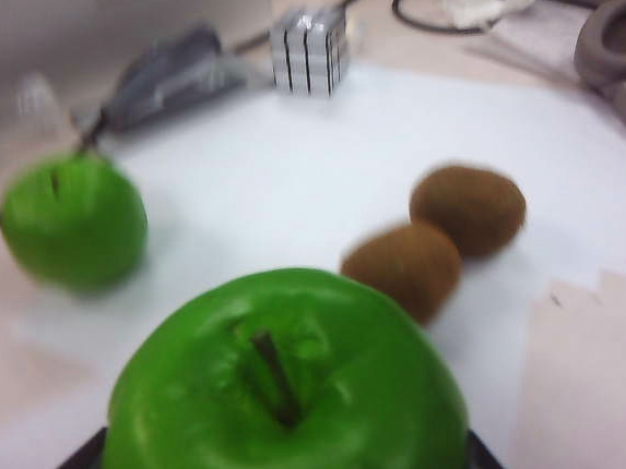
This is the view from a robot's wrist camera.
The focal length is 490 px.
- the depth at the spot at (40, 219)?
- 28.2 centimeters
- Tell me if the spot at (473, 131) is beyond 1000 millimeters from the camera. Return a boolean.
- false
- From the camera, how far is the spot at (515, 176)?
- 37.4 centimeters
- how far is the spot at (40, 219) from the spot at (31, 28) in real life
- 25.6 centimeters
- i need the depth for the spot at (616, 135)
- 39.8 centimeters
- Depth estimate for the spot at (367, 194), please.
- 37.4 centimeters
